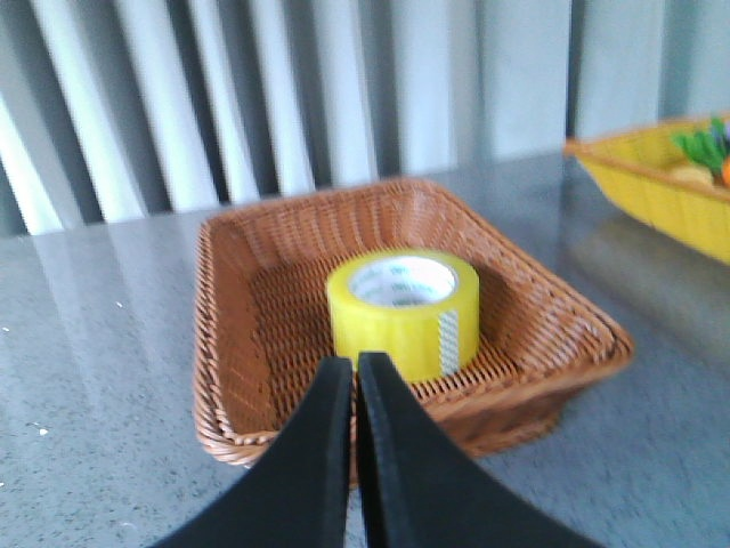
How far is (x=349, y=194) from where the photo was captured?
57.1 cm

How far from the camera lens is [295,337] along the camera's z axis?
17.38 inches

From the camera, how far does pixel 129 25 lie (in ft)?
2.182

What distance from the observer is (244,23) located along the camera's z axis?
27.65 inches

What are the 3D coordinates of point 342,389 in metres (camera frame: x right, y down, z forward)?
(-0.004, 0.024, 0.097)

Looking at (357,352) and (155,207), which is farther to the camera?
(155,207)

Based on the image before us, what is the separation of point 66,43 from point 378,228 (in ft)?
1.392

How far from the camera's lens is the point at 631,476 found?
310mm

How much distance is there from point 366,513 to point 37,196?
0.758m

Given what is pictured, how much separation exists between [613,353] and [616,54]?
0.625 meters

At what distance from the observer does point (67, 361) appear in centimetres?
45.8

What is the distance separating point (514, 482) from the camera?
0.314m

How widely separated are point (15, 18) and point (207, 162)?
0.264 metres

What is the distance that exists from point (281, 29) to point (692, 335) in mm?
552

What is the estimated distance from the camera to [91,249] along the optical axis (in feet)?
2.184

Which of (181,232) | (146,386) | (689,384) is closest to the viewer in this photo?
(689,384)

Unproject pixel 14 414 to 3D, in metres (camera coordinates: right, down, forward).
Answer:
(-0.250, 0.118, 0.402)

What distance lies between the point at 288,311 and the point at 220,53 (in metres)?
0.380

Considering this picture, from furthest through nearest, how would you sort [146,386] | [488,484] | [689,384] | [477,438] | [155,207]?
[155,207]
[146,386]
[689,384]
[477,438]
[488,484]

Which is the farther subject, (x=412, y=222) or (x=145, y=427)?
(x=412, y=222)

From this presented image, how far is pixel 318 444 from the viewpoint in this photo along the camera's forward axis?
7.8 cm

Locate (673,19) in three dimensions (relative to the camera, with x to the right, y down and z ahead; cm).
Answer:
(42.0, -31.1, 76.8)

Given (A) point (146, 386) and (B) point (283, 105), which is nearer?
(A) point (146, 386)
